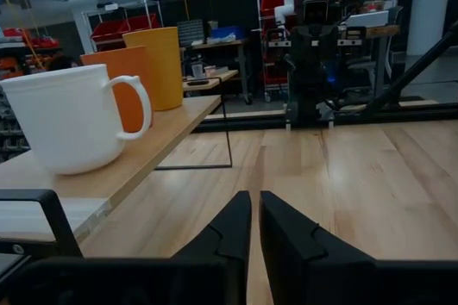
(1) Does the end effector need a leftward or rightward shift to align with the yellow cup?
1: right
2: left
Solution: 2
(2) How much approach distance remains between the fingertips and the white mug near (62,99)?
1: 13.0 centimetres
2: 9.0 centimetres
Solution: 1
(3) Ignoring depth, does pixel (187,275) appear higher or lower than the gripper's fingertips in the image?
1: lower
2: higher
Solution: 1
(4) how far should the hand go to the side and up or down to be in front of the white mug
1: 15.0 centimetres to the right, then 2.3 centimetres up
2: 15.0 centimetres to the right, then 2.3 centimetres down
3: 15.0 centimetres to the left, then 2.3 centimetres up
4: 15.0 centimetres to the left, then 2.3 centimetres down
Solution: 3
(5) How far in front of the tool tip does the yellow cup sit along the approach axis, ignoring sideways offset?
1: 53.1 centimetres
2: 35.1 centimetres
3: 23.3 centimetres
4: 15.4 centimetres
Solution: 2
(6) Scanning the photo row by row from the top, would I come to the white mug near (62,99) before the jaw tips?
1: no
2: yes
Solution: 2
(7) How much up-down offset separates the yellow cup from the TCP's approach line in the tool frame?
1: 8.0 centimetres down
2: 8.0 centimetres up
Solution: 2
